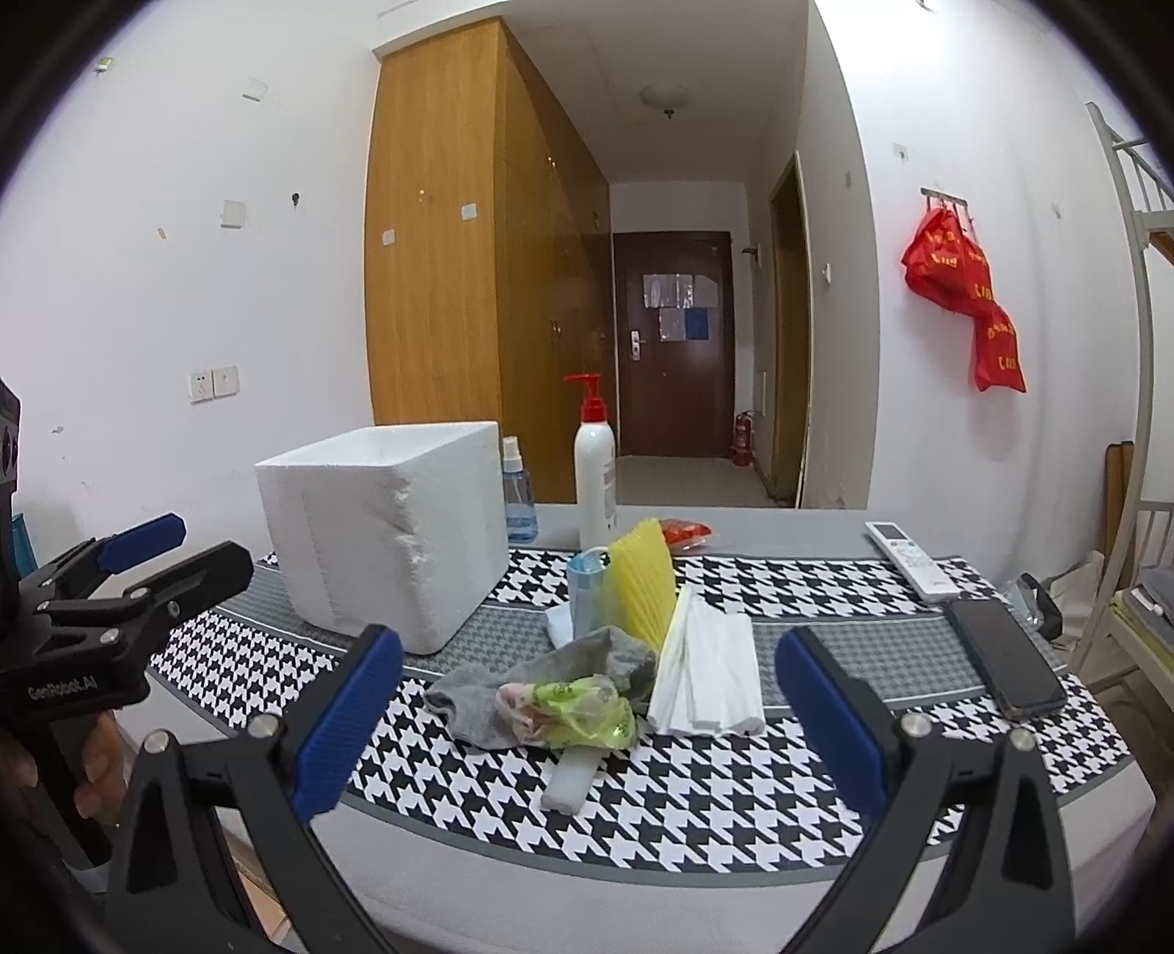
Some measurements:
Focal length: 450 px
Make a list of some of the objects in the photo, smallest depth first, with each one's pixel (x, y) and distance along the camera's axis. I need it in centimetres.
green plastic bag: [590, 710], 21.9 cm
gray cloth: [465, 696], 26.7 cm
yellow sponge: [641, 572], 27.3 cm
white folded cloth: [707, 683], 27.5 cm
white foam box: [402, 528], 30.2 cm
white remote control: [921, 572], 37.2 cm
white pump bottle: [594, 444], 47.5 cm
red plastic packet: [681, 536], 49.4 cm
blue spray bottle: [522, 522], 55.5 cm

